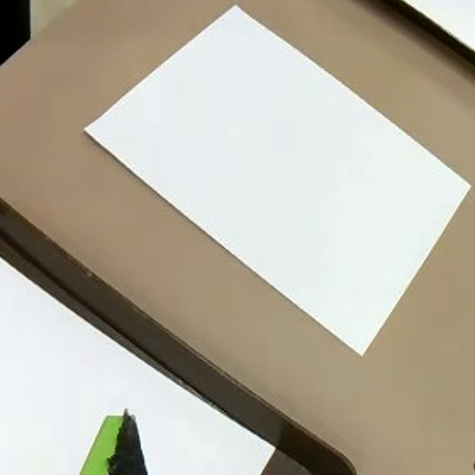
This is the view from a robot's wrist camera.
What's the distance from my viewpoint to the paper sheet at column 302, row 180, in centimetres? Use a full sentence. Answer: Along the camera's viewing axis, the paper sheet at column 302, row 180 is 53.0 centimetres out.
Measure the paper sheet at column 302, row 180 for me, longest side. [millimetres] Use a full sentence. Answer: In real life, the paper sheet at column 302, row 180 is about 295 millimetres long.
